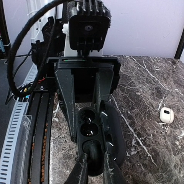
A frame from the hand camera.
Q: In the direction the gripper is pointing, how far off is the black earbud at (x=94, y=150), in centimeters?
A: 0.7 centimeters
